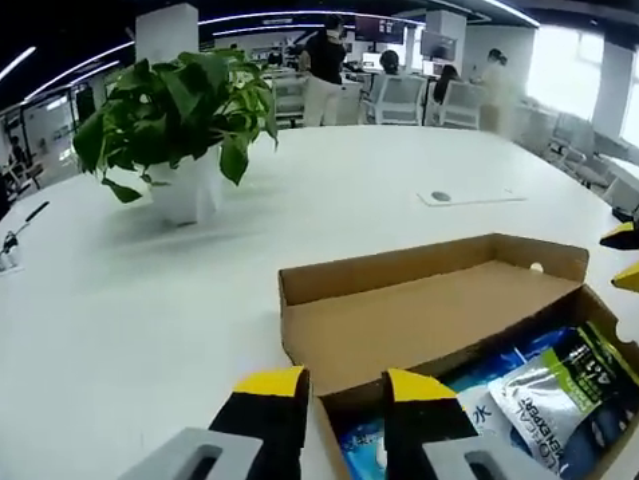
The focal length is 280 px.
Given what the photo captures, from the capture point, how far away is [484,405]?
0.163 metres

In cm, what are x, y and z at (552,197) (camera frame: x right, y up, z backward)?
(60.9, 11.3, -55.1)

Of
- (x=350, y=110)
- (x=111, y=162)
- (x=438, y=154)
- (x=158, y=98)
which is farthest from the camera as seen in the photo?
(x=350, y=110)

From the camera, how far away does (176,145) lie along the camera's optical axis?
0.342 m

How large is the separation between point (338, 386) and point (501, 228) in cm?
43.9

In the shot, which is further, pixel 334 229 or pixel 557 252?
pixel 334 229

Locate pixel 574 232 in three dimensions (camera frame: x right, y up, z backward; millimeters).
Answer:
(542, 16, -422)

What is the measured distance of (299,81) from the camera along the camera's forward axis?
261.5 centimetres

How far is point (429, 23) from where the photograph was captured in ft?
13.945

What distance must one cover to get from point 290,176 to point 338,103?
7.834 ft

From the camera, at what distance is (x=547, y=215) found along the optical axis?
477 mm

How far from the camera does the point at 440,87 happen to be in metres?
2.579

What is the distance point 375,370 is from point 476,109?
3246 millimetres

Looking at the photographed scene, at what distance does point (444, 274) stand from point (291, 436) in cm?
30.7

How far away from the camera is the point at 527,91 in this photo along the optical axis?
3.474 m

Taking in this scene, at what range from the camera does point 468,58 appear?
4507mm

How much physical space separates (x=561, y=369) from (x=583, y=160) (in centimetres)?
292.9

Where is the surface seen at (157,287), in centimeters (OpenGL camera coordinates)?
(-22.8, -6.5, -34.4)

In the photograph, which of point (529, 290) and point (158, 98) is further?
point (158, 98)

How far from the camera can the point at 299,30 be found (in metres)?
5.051

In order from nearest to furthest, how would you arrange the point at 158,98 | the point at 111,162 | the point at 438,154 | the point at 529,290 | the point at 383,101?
the point at 529,290 < the point at 158,98 < the point at 111,162 < the point at 438,154 < the point at 383,101

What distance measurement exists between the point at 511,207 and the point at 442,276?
338mm

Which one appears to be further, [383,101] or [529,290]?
[383,101]
